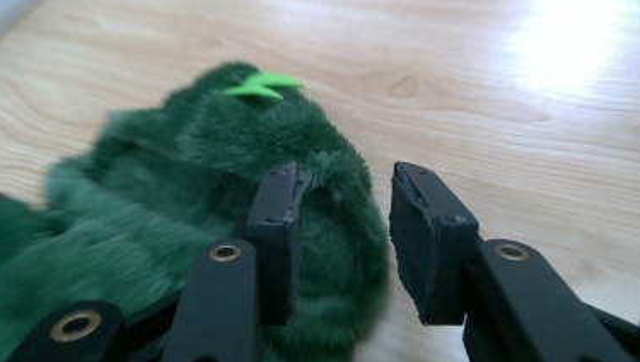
What is the depth value of the point at 139,161? Give it in cm. A rough figure will do.
Answer: 16 cm
What is the depth value of the point at 185,28? Give it in cm. A rough figure will do.
Answer: 22 cm
What is the depth value of the point at 410,193? Give it in cm. A rough figure will do.
Answer: 9 cm
What is the depth value of the point at 248,265? Give it in cm. A rough figure will do.
Answer: 7 cm
What is the depth value of the point at 598,238? Give it in cm. A rough figure will do.
Answer: 12 cm
What is the depth value of the point at 234,163? Give it in cm. A rough figure will do.
Answer: 14 cm
Distance from the point at 234,163 to the point at 139,161? Give it in cm. A rough figure will do.
Answer: 5 cm
